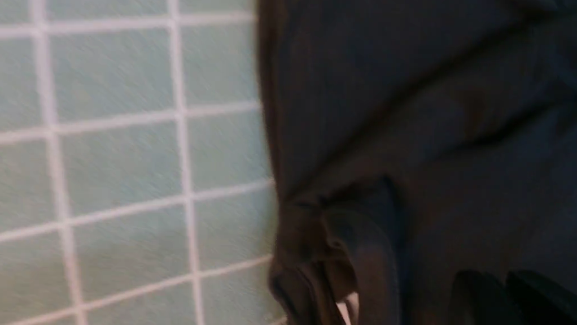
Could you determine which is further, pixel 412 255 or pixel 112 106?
pixel 412 255

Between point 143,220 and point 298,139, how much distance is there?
0.251 feet

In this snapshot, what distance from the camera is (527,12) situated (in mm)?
276

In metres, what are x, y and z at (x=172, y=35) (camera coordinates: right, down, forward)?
(-0.047, -0.051, 0.211)

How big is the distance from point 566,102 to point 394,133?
123 millimetres

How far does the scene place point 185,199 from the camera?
0.225 metres

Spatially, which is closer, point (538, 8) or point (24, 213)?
point (24, 213)

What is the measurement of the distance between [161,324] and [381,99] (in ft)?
0.483

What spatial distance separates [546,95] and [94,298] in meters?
0.255

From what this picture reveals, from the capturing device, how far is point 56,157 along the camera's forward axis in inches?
7.86

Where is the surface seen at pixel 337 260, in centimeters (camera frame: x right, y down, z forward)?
(2.4, 4.7, 24.4)

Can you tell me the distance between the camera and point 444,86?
0.255 m

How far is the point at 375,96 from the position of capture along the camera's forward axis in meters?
0.246

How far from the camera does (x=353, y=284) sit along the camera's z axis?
0.248 meters

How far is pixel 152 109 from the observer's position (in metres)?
0.212

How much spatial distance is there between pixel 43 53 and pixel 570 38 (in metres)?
0.260

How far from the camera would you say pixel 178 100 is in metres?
0.216

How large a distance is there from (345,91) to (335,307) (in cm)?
10.6

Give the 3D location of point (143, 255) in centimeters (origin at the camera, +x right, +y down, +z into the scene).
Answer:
(-6.3, 4.0, 22.2)

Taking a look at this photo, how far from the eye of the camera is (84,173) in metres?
0.205
